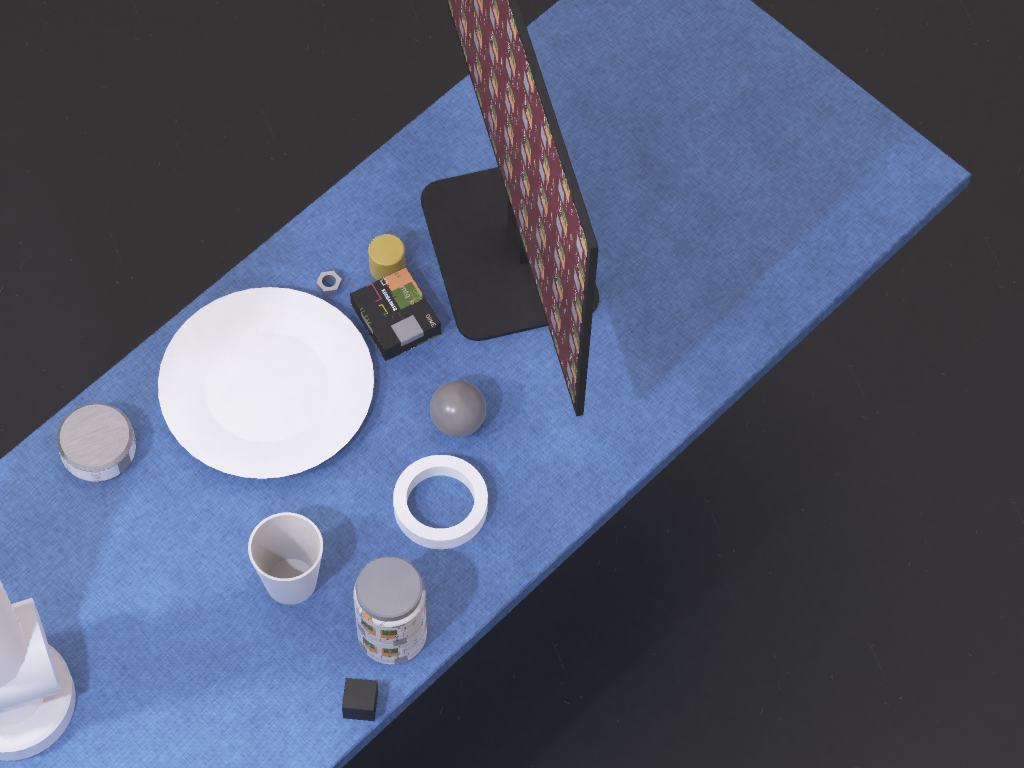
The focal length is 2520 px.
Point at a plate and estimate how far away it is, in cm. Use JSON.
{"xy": [265, 382], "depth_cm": 286.8}
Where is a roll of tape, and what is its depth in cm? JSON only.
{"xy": [440, 469], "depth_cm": 280.8}
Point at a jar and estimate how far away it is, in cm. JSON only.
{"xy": [390, 610], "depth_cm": 260.2}
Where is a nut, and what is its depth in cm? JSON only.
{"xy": [329, 277], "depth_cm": 292.9}
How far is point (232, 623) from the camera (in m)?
2.736
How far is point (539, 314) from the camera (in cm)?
290.7
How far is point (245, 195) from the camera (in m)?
3.707
